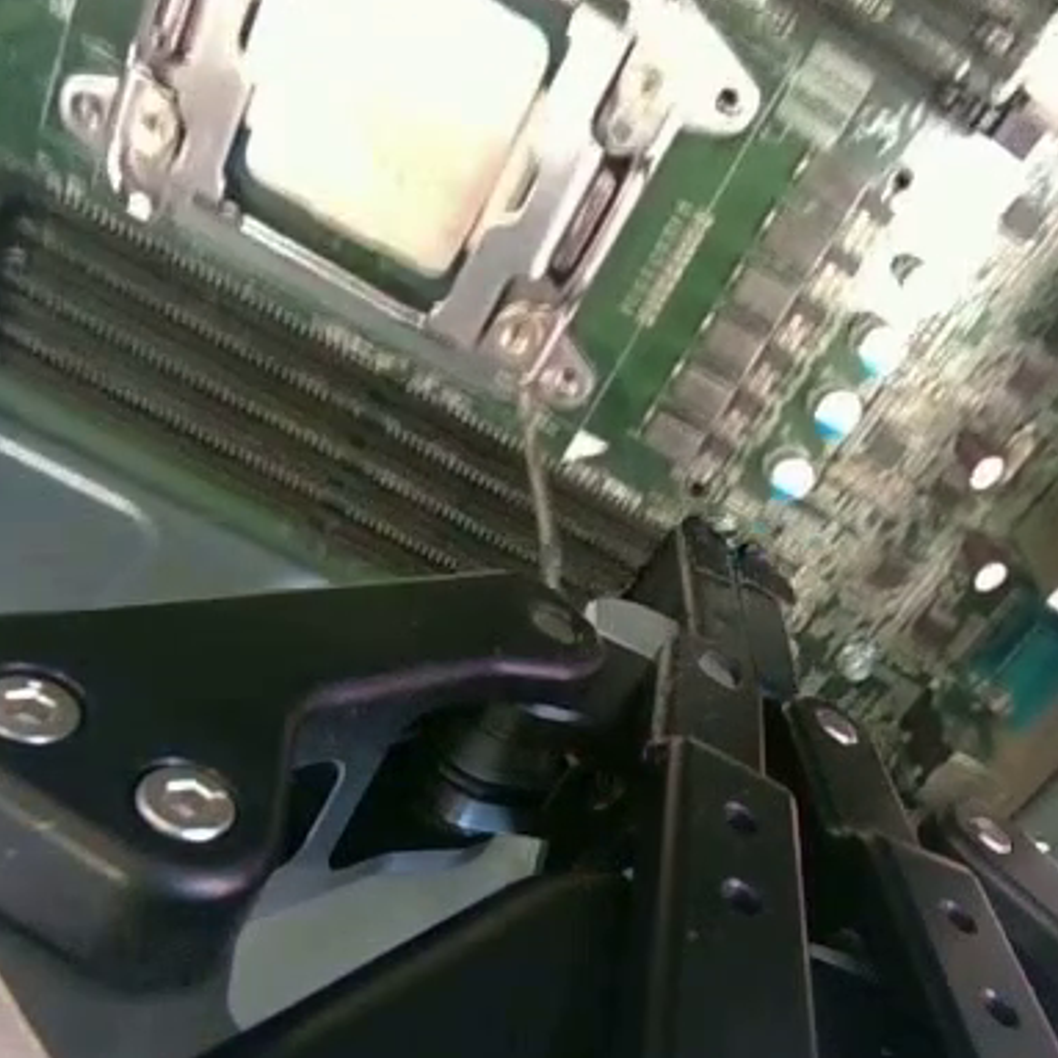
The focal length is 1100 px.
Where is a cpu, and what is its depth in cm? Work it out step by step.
Location: (377, 109)
Opposite edges: (251, 42), (500, 162)
Size in the image = √((500 − 251)² + (162 − 42)²) = 276 px
Physical size ≈ 4.3 cm
Distance = focal length × physical size ÷ size in the image = 1100 × 4.3 ÷ 276 = 17.1 cm
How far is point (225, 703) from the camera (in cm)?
7.9
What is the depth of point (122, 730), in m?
0.072
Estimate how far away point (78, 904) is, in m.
0.065
